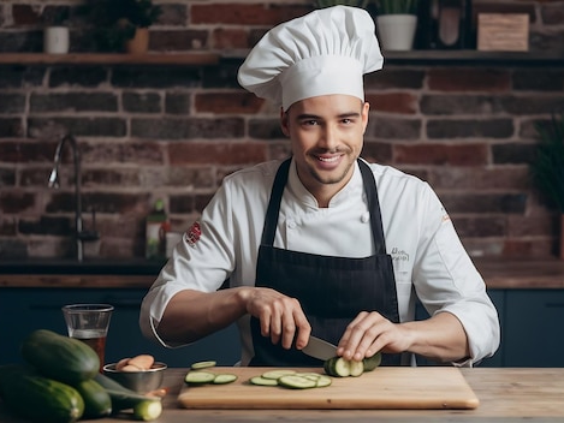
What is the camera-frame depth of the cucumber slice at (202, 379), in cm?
182.2
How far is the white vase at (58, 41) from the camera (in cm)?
381.1
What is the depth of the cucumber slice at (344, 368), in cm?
189.1
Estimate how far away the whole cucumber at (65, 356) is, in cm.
162.6
